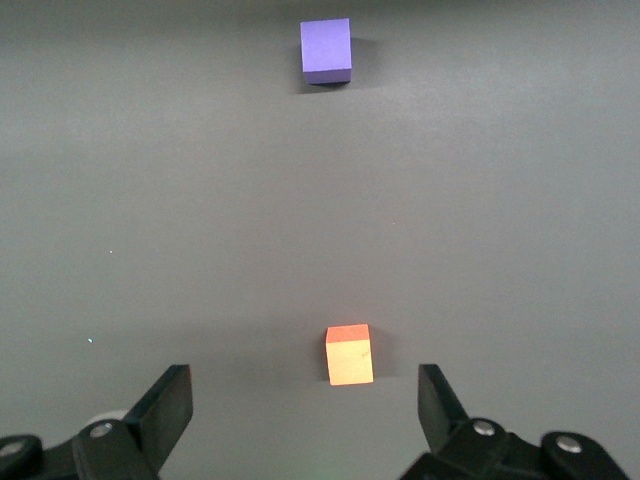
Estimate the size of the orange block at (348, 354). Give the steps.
True size ≈ 8.4 cm
Edge pixels: (346, 325), (351, 384)
Apparent size = √((351 - 346)² + (384 - 325)²) = 59 px
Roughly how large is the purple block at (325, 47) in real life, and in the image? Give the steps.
True size ≈ 7.9 cm
Edge pixels: (324, 20), (328, 84)
Apparent size = √((328 - 324)² + (84 - 20)²) = 64 px
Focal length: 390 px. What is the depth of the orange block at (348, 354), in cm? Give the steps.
Distance = focal length × true size / apparent size = 390 × 8.4 / 59 = 55.5 cm
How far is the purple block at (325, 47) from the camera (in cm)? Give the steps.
Distance = focal length × true size / apparent size = 390 × 7.9 / 64 = 48.1 cm
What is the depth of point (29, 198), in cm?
59.1
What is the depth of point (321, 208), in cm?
56.6
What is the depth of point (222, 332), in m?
0.603
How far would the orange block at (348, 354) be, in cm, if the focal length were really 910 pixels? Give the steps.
Distance = focal length × true size / apparent size = 910 × 8.4 / 59 = 129.6 cm
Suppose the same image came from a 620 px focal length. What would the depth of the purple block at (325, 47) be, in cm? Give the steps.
Distance = focal length × true size / apparent size = 620 × 7.9 / 64 = 76.5 cm
